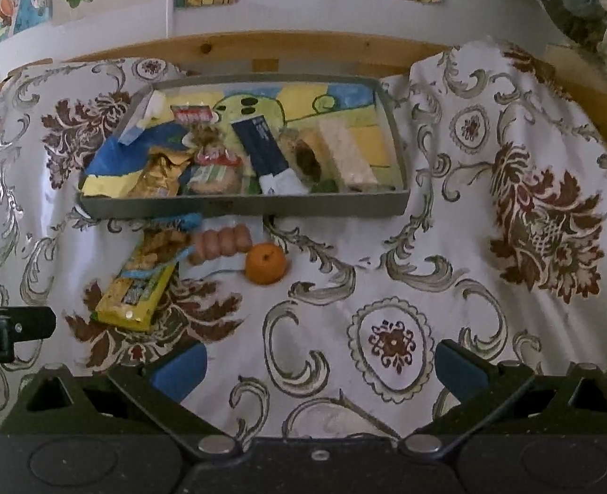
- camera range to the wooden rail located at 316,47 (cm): 53.9
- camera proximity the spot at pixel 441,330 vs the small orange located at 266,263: spot at pixel 441,330
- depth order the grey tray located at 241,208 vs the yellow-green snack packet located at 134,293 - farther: grey tray
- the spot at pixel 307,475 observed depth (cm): 4.7
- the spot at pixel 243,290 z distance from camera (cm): 30.2
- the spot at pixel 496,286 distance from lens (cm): 25.9
